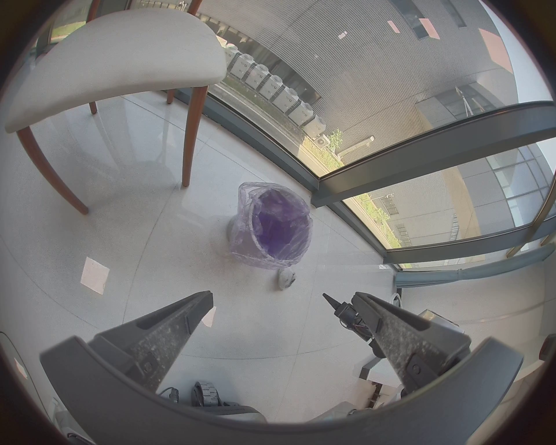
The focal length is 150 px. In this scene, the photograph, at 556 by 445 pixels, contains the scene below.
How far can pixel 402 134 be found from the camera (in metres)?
0.49

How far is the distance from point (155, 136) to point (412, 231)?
191.3 cm

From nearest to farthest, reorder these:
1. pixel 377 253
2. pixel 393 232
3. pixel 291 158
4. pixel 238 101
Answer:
pixel 238 101 → pixel 291 158 → pixel 393 232 → pixel 377 253

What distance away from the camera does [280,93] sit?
0.51m

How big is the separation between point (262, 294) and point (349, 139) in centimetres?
81.3

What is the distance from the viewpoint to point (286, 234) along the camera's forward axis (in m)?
0.47

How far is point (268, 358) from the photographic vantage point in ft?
1.80

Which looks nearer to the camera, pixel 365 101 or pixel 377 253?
pixel 365 101

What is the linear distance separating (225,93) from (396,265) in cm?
279.8

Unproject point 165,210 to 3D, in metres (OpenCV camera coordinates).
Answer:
(-0.377, -0.042, 0.432)

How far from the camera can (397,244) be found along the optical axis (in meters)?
1.42

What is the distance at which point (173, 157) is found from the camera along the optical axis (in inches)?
18.32

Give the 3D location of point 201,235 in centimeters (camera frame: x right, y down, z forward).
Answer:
(-26.9, 4.4, 49.7)

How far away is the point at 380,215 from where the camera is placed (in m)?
1.07

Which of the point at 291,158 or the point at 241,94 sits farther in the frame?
the point at 291,158

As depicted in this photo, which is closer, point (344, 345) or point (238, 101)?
point (238, 101)

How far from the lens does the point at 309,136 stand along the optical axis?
674 mm

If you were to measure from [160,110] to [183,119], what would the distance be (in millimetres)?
113

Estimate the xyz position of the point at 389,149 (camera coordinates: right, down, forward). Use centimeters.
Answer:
(52.5, -34.8, 56.4)

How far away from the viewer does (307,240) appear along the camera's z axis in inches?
18.22

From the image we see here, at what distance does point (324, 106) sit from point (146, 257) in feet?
2.85

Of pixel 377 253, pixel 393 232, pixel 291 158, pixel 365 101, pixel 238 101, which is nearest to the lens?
pixel 365 101

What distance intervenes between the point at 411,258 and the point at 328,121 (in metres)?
1.77
